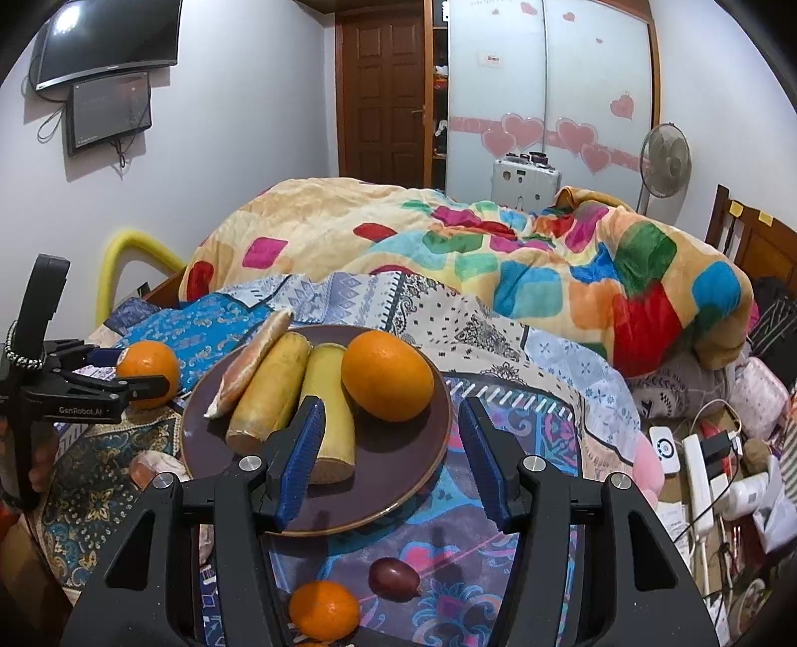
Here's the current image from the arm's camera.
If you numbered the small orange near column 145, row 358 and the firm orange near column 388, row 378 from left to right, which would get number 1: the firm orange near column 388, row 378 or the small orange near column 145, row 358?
The small orange

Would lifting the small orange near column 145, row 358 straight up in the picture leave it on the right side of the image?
No

